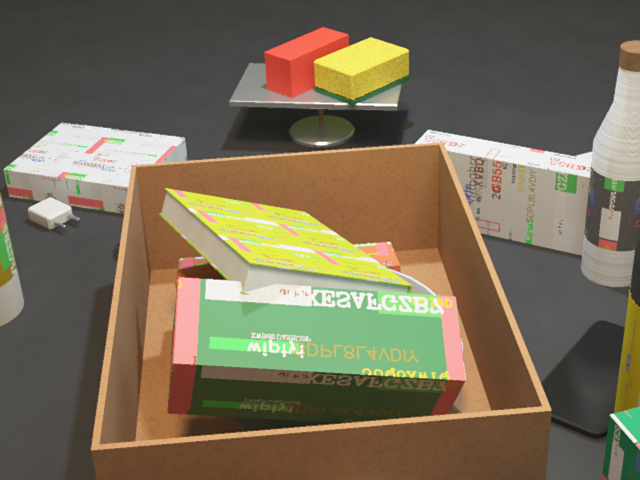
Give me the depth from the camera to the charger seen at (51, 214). 118.2 centimetres
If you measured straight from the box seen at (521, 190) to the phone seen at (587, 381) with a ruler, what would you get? 24.4 centimetres
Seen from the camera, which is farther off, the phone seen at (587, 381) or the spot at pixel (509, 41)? The spot at pixel (509, 41)
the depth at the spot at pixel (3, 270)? 101.8 centimetres
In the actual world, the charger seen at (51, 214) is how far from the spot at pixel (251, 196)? 24.9 centimetres
